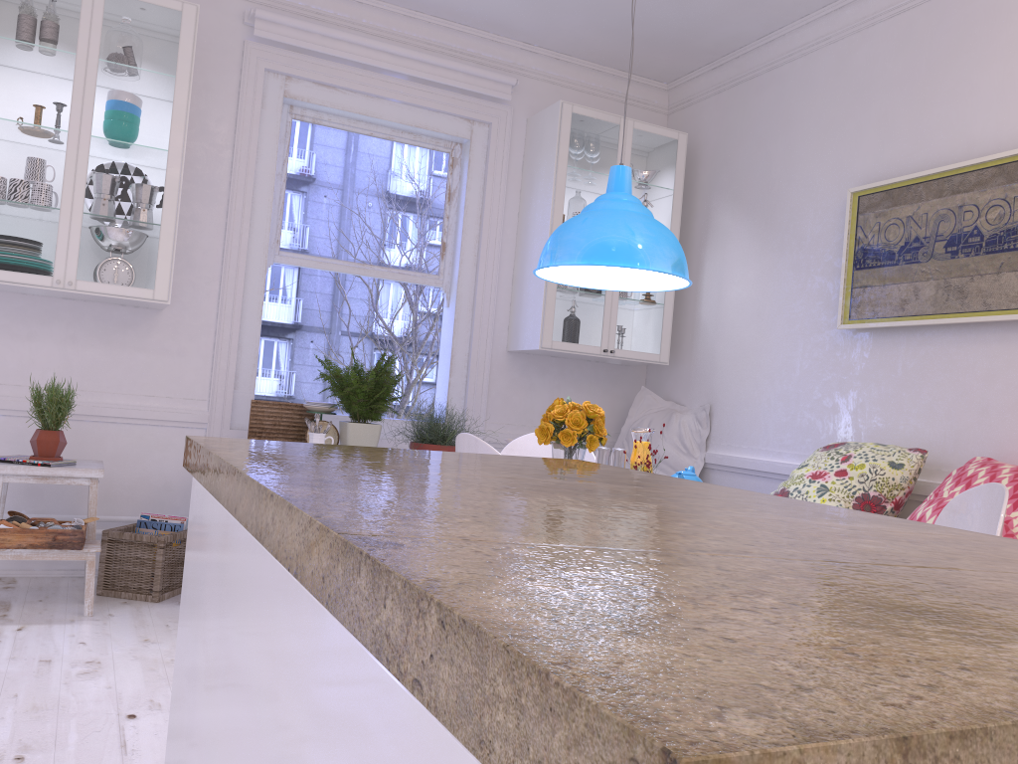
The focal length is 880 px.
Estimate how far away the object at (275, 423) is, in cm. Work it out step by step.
Edge pixels: (250, 411), (312, 416)
Physical span ≈ 28.9 cm
Span in pixels = √((312 - 250)² + (416 - 411)²) = 62 px
Depth = focal length · physical span / span in pixels = 880 · 28.9 / 62 = 410.2 cm
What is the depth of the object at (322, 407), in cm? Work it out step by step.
Edge pixels: (303, 406), (337, 408)
Physical span ≈ 15.5 cm
Span in pixels = √((337 - 303)² + (408 - 406)²) = 34 px
Depth = focal length · physical span / span in pixels = 880 · 15.5 / 34 = 401.2 cm
